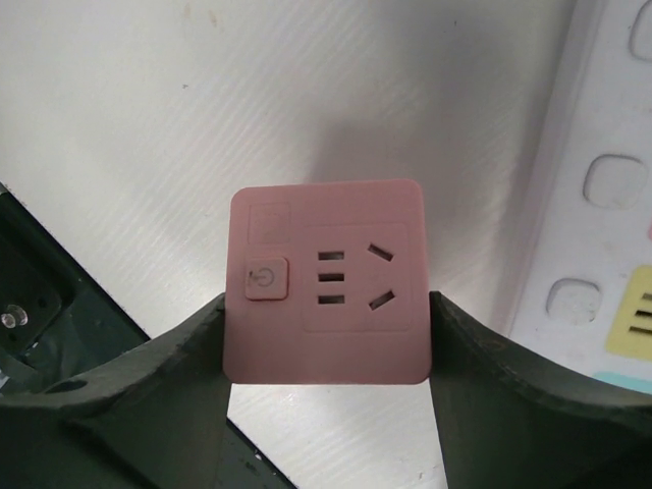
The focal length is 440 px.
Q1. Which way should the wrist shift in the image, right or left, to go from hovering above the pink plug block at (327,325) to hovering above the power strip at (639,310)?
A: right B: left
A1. A: right

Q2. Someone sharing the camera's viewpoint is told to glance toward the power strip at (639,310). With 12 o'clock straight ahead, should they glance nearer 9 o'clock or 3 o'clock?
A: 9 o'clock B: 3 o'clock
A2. B: 3 o'clock

